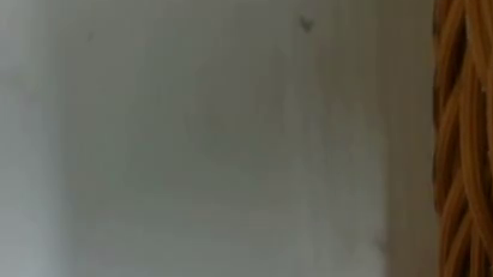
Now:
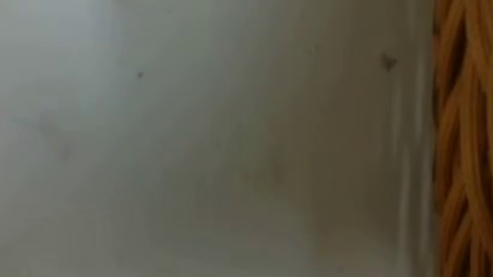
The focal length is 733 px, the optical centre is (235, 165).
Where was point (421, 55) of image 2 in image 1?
[336, 20]
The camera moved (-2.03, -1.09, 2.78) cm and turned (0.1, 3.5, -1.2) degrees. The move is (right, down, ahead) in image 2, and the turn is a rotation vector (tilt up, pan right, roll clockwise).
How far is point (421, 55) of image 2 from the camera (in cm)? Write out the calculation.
Same point in image 1: (336, 20)
Lens distortion: small
With the camera's turn undone = (336, 20) rotated by (-0.1, -3.5, 1.2) degrees = (294, 24)
Disparity in x = 294 − 421 = -127 px
Pixels from centre = 294 − 235 = 59 px
Depth = (focal length × move right − pixels from centre × move ahead) ÷ disparity = (733 × (-2.03) − 59 × 2.78) ÷ (-127) = (-1487.99 − 164.02) ÷ (-127) = -1652.01 ÷ (-127) = 13.0 cm
